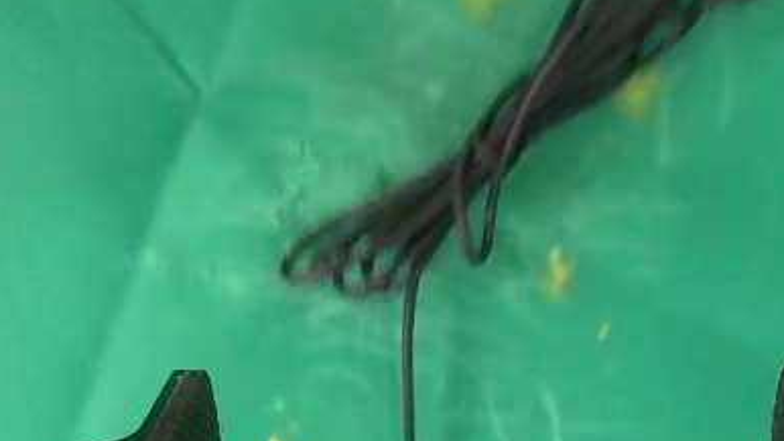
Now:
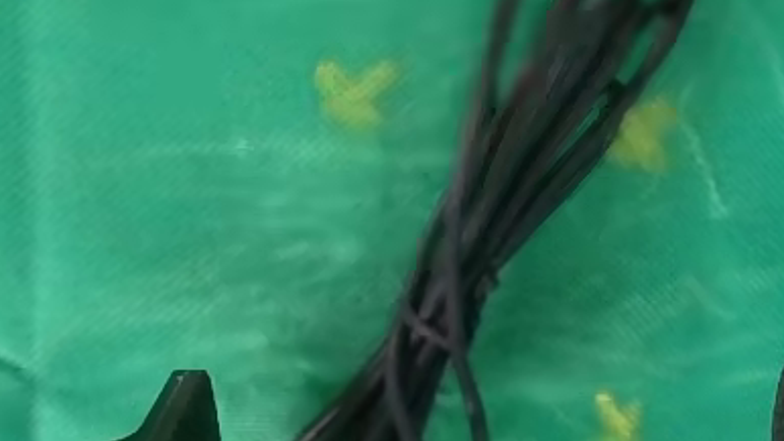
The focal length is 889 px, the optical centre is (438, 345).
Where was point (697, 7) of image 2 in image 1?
[698, 24]
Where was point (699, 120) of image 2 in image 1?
[674, 95]
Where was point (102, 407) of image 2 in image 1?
[241, 137]
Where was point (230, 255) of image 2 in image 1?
[364, 66]
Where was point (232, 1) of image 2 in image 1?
out of view
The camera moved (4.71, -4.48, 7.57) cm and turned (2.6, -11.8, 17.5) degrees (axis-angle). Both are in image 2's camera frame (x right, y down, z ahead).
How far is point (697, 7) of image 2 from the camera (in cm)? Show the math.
Match in image 1: (698, 24)
Lens distortion: small
Without the rotation = (698, 24) rotated by (-2.6, 11.8, -17.5) degrees = (789, -48)
Parallax in x = 789 − 697 = 92 px
Pixels from centre = 789 − 438 = 351 px
Depth = (focal length × move right − pixels from centre × move ahead) / parallax = (889 × 4.71 − 351 × 7.57) / 92 = (4187.19 − 2657.07) / 92 = 1530.12 / 92 = 16.6 cm
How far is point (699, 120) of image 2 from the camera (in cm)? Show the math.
Match in image 1: (674, 95)
Lens distortion: small
Without the rotation = (674, 95) rotated by (-2.6, 11.8, -17.5) degrees = (788, 31)
Parallax in x = 788 − 699 = 89 px
Pixels from centre = 788 − 438 = 350 px
Depth = (focal length × move right − pixels from centre × move ahead) / parallax = (889 × 4.71 − 350 × 7.57) / 89 = (4187.19 − 2649.5) / 89 = 1537.69 / 89 = 17.3 cm
